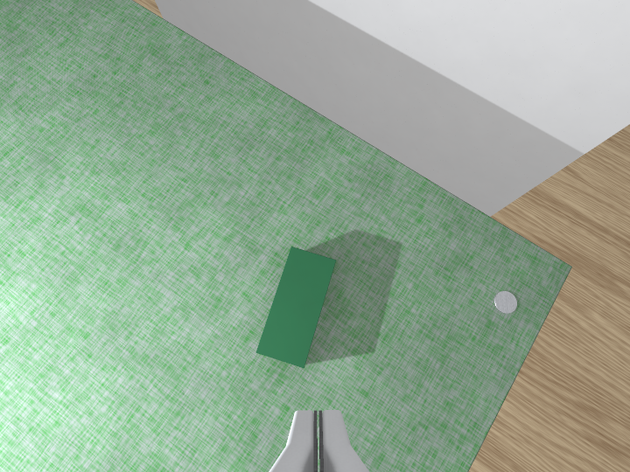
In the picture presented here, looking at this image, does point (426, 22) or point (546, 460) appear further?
point (546, 460)

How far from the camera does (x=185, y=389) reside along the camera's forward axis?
39.7 centimetres

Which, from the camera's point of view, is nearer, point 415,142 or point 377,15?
point 377,15

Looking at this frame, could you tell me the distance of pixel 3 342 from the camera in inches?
16.07

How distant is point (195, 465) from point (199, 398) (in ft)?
0.211

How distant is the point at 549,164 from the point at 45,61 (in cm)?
86.0

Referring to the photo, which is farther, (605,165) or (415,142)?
(605,165)

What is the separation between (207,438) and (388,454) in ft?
0.620

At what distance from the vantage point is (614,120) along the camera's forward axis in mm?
565

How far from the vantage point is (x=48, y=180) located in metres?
0.459

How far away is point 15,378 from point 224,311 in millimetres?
233

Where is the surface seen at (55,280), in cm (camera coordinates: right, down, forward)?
(-30.1, 5.1, 42.7)

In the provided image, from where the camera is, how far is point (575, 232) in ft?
3.676

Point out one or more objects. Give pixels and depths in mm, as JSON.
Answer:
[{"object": "block", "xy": [297, 307], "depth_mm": 376}, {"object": "coin", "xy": [505, 301], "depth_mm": 423}]

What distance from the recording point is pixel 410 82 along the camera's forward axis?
75.3cm

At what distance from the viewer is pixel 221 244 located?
0.440m

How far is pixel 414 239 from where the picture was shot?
44.3 centimetres

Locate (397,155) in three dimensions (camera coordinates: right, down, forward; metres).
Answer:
(0.227, -0.222, 1.008)
